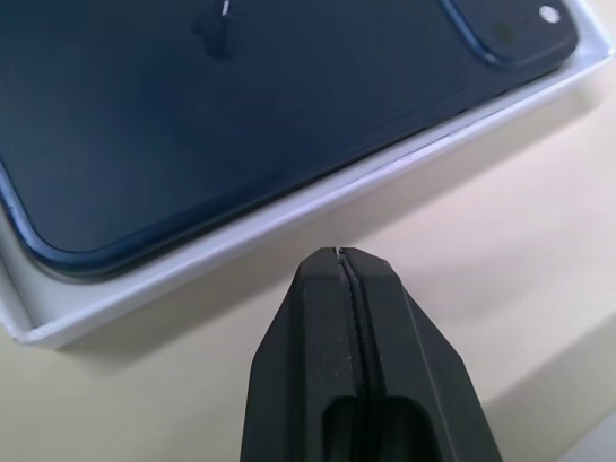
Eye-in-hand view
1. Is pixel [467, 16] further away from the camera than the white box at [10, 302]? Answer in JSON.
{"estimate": true}
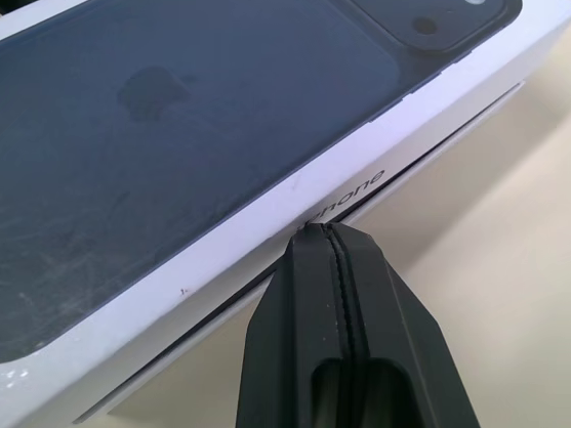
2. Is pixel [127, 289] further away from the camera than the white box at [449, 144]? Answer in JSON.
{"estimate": false}
